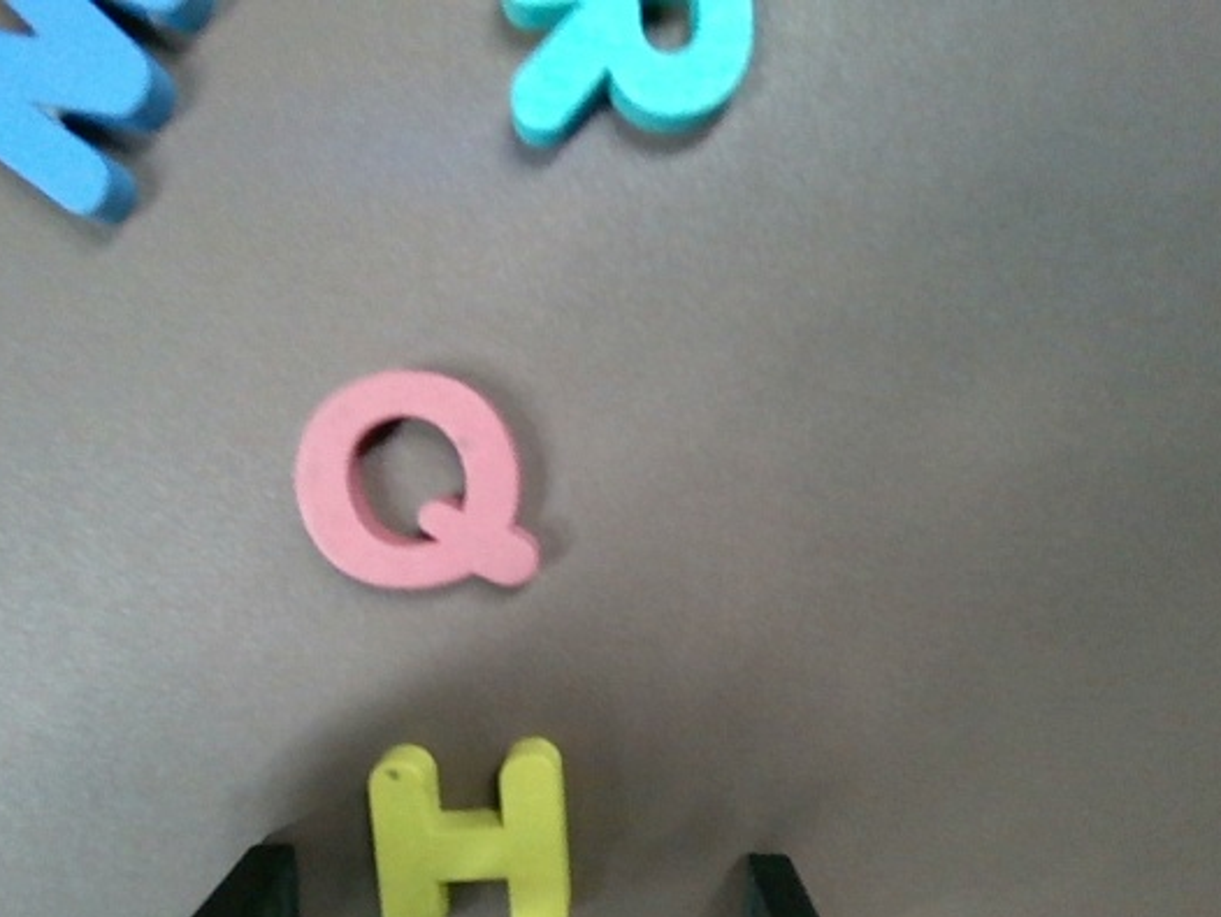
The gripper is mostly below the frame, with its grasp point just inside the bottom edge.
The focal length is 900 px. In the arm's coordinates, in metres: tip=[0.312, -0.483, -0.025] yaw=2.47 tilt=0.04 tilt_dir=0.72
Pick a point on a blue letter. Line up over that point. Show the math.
Blue letter: pixel (665, 91)
Where the gripper would land: (519, 907)
Gap right in the picture ≈ 0.024 m
Gap up in the picture ≈ 0.130 m
Picture right, in the arm's axes = (cos(yaw), sin(yaw)) = (cos(2.47), sin(2.47)) = (-0.783, 0.622)
Picture up, in the arm's axes = (-sin(yaw), cos(yaw)) = (-0.622, -0.783)
Move = gap right × picture right + gap up × picture up = 0.024 × (-0.783, 0.622) + 0.130 × (-0.622, -0.783) = (-0.100, -0.087) m
Goal = tip + move = (0.312, -0.483) + (-0.100, -0.087) = (0.212, -0.570) m
Length of the move = √((-0.100)² + (-0.087)²) = 0.133 m
Lined up before the move (within 0.02 m)? 0.133 ≥ 0.02, so no
